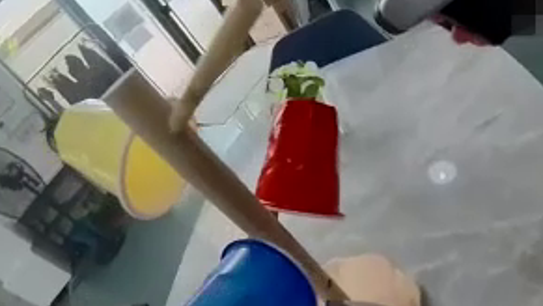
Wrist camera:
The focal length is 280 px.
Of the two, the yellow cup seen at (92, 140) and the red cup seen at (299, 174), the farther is the red cup.
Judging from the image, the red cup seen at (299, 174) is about 76 mm long.
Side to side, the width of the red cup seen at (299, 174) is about 47 mm.
